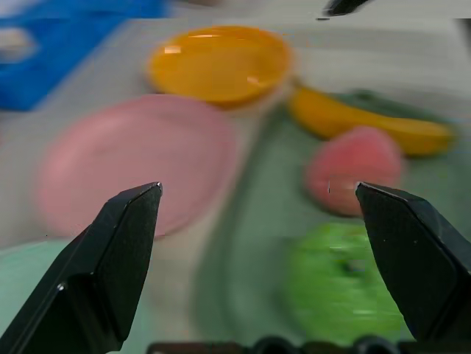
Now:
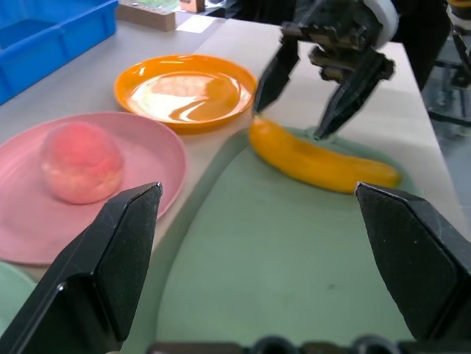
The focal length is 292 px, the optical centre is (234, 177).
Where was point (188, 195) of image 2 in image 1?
[236, 170]
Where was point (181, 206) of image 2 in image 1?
[231, 181]
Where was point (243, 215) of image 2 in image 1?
[292, 187]
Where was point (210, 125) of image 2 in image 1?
[249, 98]
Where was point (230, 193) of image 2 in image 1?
[277, 166]
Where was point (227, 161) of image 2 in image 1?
[270, 133]
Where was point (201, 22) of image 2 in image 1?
out of view
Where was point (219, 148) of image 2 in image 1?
[260, 121]
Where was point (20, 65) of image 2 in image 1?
[60, 56]
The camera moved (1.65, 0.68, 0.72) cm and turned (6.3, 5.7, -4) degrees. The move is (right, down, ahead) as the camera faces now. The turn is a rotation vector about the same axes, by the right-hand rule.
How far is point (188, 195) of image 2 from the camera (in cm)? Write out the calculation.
Same point in image 1: (236, 170)
Lens distortion: small
With the camera's turn undone = (236, 170) rotated by (-6.3, -5.7, 4) degrees = (206, 201)
Disparity in x = 206 - 188 = 18 px
Pixels from centre = 206 - 234 = -28 px
Depth = (focal length · move right - pixels from centre · move ahead) / disparity = (292 · 1.65 - (-28) · 0.72) / 18 = (481.8 - (-20.16)) / 18 = 501.96 / 18 = 27.9 cm
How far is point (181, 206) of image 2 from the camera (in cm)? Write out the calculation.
Same point in image 1: (231, 181)
Lens distortion: small
With the camera's turn undone = (231, 181) rotated by (-6.3, -5.7, 4) degrees = (200, 212)
Disparity in x = 200 - 181 = 19 px
Pixels from centre = 200 - 234 = -34 px
Depth = (focal length · move right - pixels from centre · move ahead) / disparity = (292 · 1.65 - (-34) · 0.72) / 19 = (481.8 - (-24.48)) / 19 = 506.28 / 19 = 26.6 cm
